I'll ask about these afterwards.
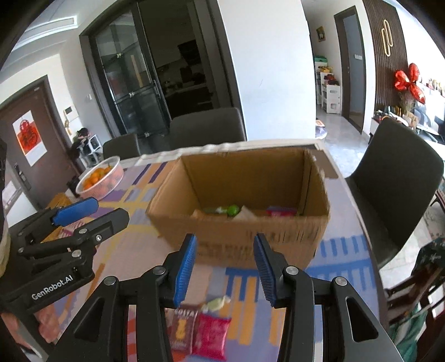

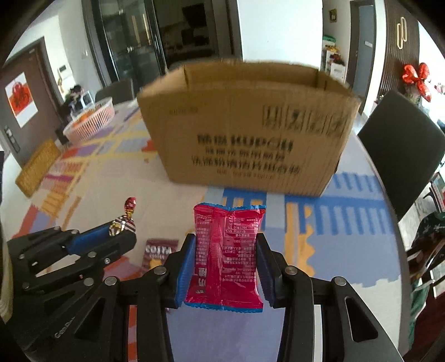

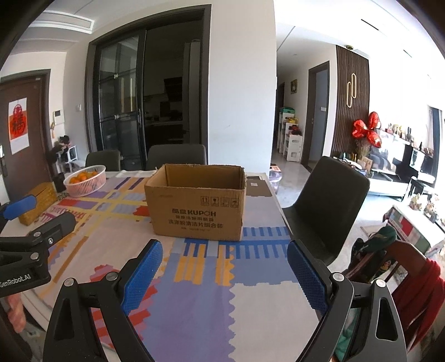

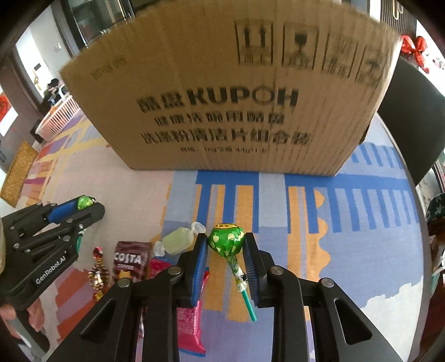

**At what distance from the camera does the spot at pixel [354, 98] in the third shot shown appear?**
Looks like 169.9 cm.

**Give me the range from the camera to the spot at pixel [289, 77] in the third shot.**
It's roughly 367.3 cm from the lens.

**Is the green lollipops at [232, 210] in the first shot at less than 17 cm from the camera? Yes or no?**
no

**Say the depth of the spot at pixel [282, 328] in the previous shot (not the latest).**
21.6 cm, roughly.

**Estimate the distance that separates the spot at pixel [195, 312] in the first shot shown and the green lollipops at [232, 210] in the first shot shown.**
Straight line: 21.5 cm.

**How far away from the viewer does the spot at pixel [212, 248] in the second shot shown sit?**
Somewhere near 11.2 cm.

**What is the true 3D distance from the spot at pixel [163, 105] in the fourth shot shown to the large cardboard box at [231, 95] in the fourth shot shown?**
4.6 cm

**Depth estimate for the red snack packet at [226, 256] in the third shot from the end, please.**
Estimated at 10.9 cm.

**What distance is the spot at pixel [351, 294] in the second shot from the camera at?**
It's 5.1 cm away.

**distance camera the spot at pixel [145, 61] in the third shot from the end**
120.3 cm, roughly.

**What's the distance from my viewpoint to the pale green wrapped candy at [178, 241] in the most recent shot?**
It's 13.5 cm away.

